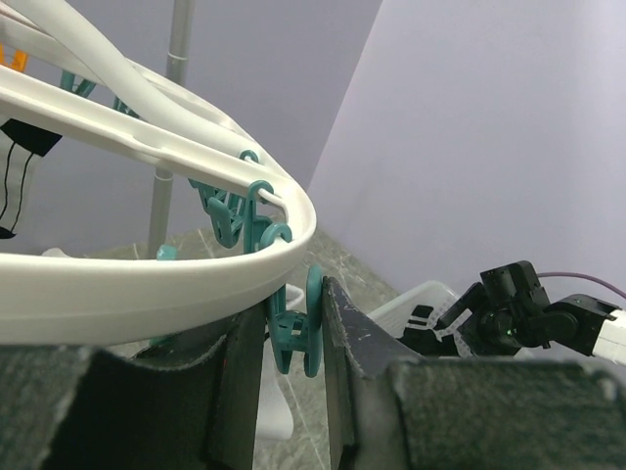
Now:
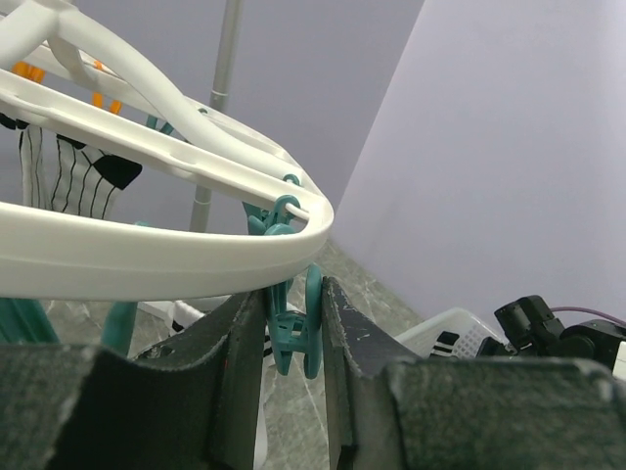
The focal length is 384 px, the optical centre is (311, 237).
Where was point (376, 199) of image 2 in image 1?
[349, 172]
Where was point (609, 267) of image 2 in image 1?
[579, 238]
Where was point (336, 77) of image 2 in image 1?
[307, 42]
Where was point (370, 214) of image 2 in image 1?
[344, 188]
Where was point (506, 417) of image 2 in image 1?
on the gripper
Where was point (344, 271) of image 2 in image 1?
[318, 246]
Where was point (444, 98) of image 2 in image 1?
[419, 65]
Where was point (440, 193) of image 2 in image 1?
[415, 165]
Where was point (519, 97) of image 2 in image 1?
[495, 64]
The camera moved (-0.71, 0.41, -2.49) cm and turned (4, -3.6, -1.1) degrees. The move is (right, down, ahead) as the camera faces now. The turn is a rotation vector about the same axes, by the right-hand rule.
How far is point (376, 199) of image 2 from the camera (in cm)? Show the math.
Match in image 1: (349, 172)
Lens distortion: small
Corrected for the turn = (349, 172) rotated by (-4, 3.6, 1.1) degrees = (374, 200)
Disparity in x = 374 - 376 = -2 px, too small to triangulate
Depth ≈ 103.3 cm
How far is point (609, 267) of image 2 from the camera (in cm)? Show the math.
Match in image 1: (579, 238)
Lens distortion: small
Corrected for the turn = (579, 238) rotated by (-4, 3.6, 1.1) degrees = (617, 271)
Disparity in x = 617 - 609 = 8 px, too small to triangulate
Depth ≈ 68.6 cm
